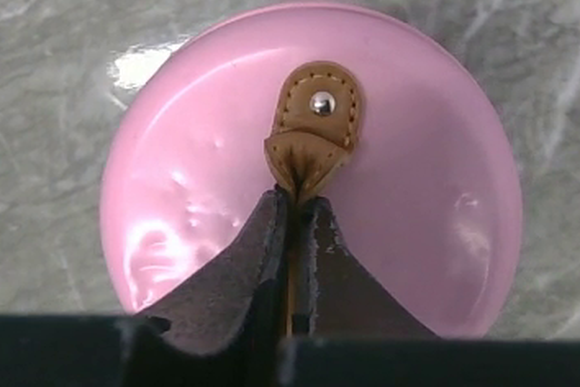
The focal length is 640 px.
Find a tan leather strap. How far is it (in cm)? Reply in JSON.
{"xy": [313, 140], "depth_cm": 14.7}
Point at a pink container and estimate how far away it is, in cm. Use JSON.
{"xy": [425, 200], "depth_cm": 16.0}
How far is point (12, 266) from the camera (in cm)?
32.7
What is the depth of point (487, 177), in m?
0.161
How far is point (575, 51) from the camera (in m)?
0.308
